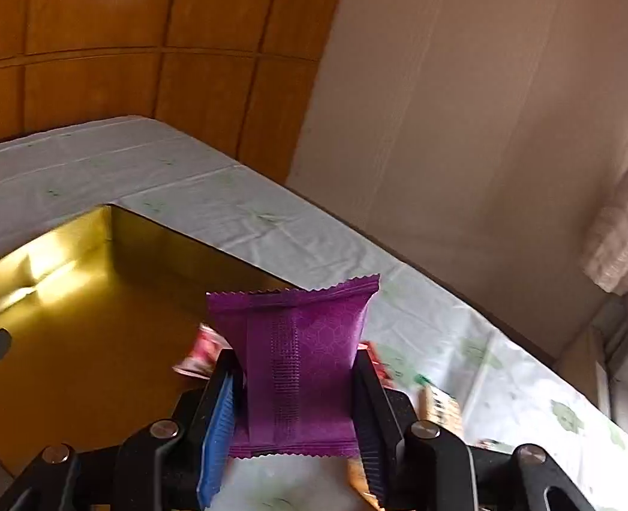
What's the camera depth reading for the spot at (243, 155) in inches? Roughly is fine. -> 53
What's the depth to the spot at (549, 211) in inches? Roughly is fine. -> 43
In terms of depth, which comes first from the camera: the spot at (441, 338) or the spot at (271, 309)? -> spot at (271, 309)
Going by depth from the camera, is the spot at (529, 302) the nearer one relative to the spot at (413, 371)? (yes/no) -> no
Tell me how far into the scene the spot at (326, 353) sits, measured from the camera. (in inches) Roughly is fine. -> 4
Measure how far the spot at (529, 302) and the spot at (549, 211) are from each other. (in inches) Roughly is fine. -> 14
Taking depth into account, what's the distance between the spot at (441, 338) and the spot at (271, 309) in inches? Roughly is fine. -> 14
